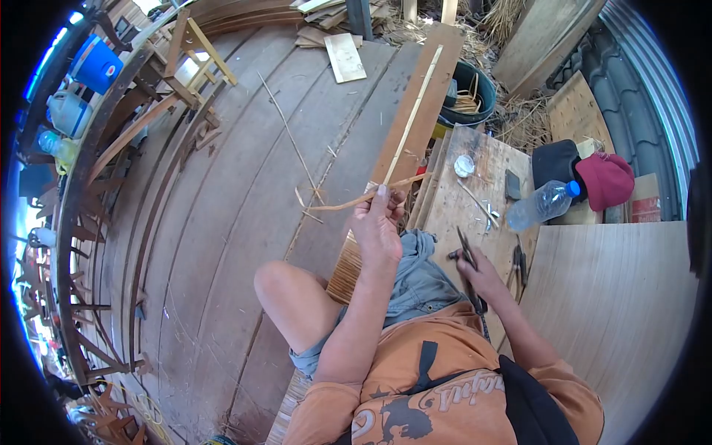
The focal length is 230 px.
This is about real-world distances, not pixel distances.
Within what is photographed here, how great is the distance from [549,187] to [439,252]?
326 mm

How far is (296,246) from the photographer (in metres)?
0.910

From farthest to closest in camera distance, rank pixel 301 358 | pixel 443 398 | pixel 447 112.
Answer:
pixel 447 112
pixel 301 358
pixel 443 398

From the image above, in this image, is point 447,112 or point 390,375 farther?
point 447,112

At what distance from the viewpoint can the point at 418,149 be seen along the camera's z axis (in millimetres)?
395

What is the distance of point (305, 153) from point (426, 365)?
949 millimetres

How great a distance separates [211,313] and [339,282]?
0.824m

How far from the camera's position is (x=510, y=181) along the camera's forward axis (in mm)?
564

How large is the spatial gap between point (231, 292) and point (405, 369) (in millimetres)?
880

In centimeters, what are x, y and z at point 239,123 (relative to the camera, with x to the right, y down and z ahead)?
(-64.3, -52.1, 103.8)

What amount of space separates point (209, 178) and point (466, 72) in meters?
1.299

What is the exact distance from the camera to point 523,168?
1.912 feet

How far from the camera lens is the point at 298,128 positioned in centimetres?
102.0

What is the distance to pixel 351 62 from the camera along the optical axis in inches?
41.87

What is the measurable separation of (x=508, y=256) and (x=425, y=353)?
432mm

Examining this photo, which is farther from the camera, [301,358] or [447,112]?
[447,112]

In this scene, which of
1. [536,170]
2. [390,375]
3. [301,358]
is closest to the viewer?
[390,375]

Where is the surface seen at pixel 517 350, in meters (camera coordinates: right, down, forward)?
(0.289, 0.237, 0.282)

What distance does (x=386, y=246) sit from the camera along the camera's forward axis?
1.023 feet

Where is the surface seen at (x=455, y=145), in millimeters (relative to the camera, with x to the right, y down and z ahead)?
(299, -225, 622)

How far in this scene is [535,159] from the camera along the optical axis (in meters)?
0.537

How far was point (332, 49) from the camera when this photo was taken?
1.066 metres

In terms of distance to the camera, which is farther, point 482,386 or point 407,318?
point 407,318
